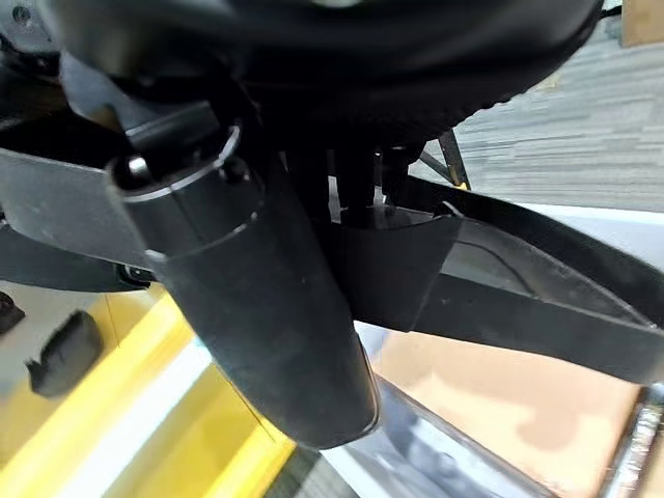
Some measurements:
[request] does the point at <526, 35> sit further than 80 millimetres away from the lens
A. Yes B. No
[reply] B.
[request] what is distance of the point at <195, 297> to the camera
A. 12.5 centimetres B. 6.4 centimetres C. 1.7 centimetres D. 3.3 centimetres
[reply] B.
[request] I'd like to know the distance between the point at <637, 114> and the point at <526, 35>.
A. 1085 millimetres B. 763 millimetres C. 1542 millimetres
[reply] C.
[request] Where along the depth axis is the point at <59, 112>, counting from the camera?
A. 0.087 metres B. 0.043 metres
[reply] A.
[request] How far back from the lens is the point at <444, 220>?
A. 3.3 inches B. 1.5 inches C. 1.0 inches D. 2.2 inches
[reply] A.
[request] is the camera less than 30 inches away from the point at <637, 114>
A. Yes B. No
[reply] B.
